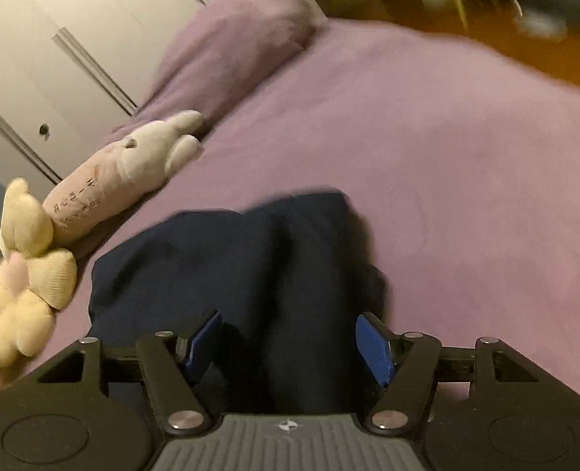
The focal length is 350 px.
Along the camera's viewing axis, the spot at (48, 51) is 1554 millimetres out.
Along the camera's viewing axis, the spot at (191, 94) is 712 millimetres out.
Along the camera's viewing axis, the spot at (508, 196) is 168 millimetres out.
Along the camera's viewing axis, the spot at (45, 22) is 1436 millimetres out.
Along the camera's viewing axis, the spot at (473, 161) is 204 millimetres out.
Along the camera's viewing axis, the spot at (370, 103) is 343 millimetres out.
